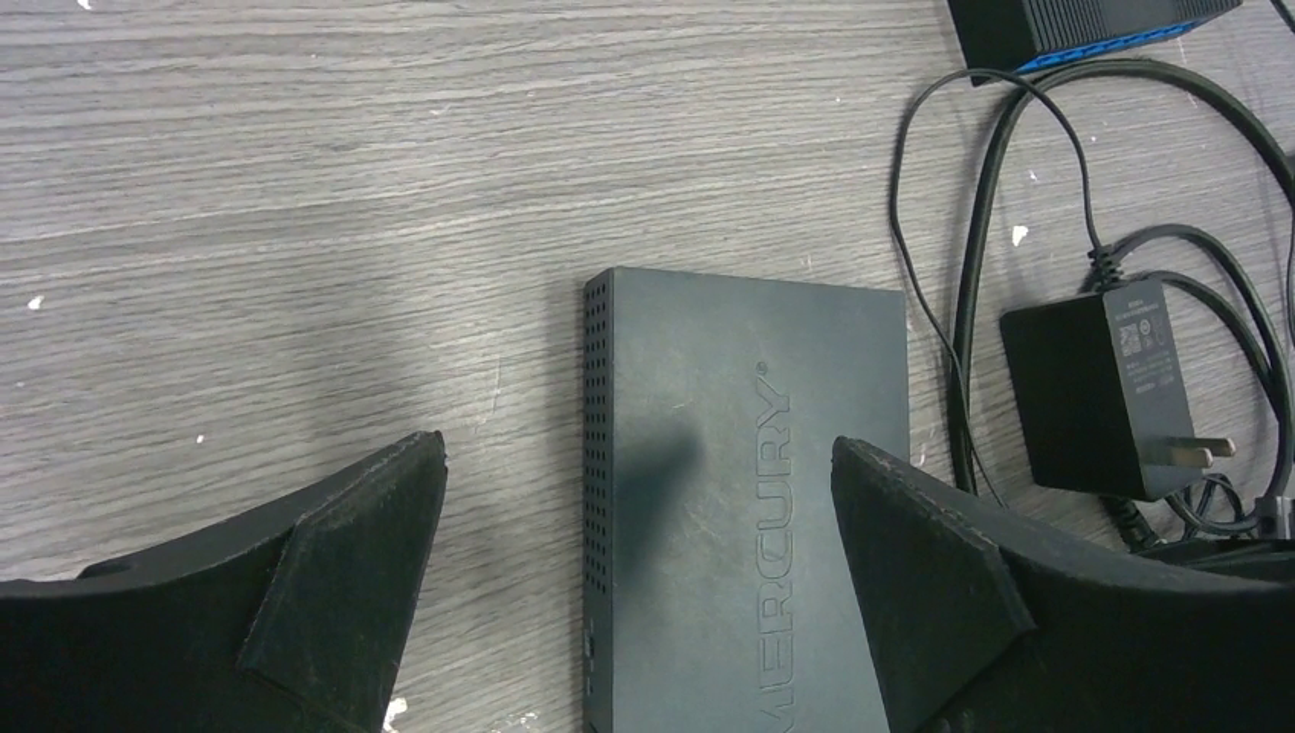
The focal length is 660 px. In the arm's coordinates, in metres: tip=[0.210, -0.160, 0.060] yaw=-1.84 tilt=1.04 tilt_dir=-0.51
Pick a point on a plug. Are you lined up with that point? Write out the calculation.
Plug: at (1112, 443)
Where the gripper would land if lowered straight down: (599, 449)
Gap right in the image ≈ 0.179 m
Gap up in the image ≈ 0.002 m
Image right, in the arm's axes = (cos(yaw), sin(yaw)) = (cos(-1.84), sin(-1.84)) = (-0.266, -0.964)
Image up, in the arm's axes = (-sin(yaw), cos(yaw)) = (0.964, -0.266)
Move = gap right × image right + gap up × image up = 0.179 × (-0.266, -0.964) + 0.002 × (0.964, -0.266) = (-0.046, -0.173) m
Target = tip + move = (0.210, -0.160) + (-0.046, -0.173) = (0.164, -0.333) m
Length of the move = √((-0.046)² + (-0.173)²) = 0.179 m
Lined up (within 0.02 m)? 0.179 ≥ 0.02, so no
